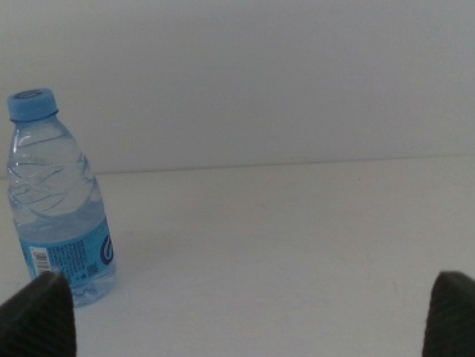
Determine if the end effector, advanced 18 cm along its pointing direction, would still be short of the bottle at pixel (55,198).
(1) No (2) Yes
2
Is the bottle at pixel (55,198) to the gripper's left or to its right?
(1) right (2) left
2
